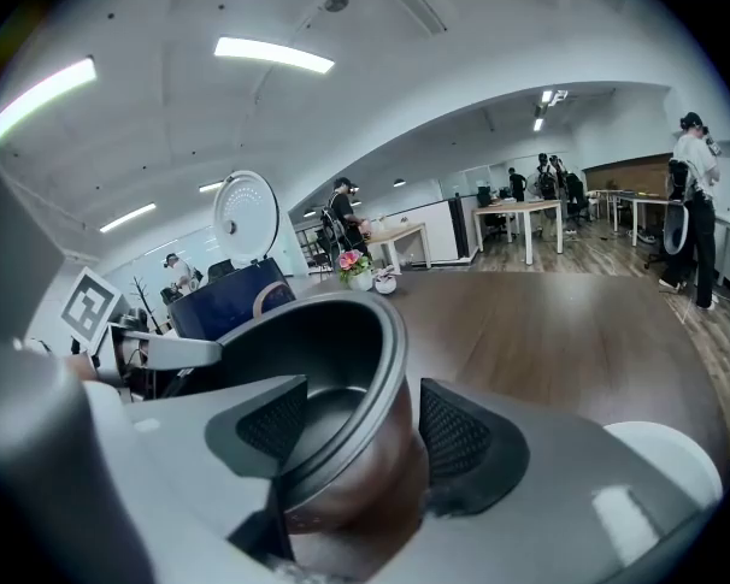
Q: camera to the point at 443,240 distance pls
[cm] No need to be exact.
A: 254 cm.
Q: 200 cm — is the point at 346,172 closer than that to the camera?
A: No.
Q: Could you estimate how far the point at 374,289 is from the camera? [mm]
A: 600 mm.
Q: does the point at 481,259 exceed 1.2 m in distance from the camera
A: Yes.
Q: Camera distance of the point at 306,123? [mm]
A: 2972 mm.
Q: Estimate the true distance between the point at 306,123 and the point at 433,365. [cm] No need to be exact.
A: 483 cm.
